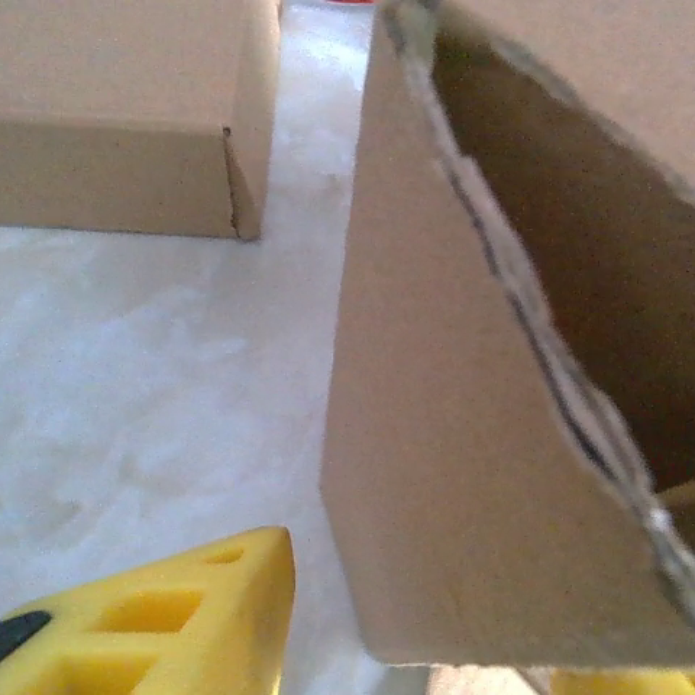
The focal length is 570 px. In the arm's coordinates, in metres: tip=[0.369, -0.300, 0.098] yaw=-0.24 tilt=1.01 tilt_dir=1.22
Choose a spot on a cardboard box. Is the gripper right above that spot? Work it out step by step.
Cardboard box: at (112, 116)
Going straight down, the gripper lands at: (363, 615)
Error right in the image ≈ -0.086 m
Error up in the image ≈ 0.126 m
Image right, in the arm's axes = (cos(yaw), sin(yaw)) = (cos(-0.24), sin(-0.24)) = (0.971, -0.238)
Image up, in the arm's axes = (-sin(yaw), cos(yaw)) = (0.238, 0.971)
Move = error right * image right + error up * image up = -0.086 * (0.971, -0.238) + 0.126 * (0.238, 0.971) = (-0.054, 0.143) m
Goal = tip + move = (0.369, -0.300) + (-0.054, 0.143) = (0.315, -0.157) m
Length of the move = sqrt((-0.054)^2 + 0.143^2) = 0.153 m
Lined up (within 0.02 m)? 0.153 >= 0.02, so no
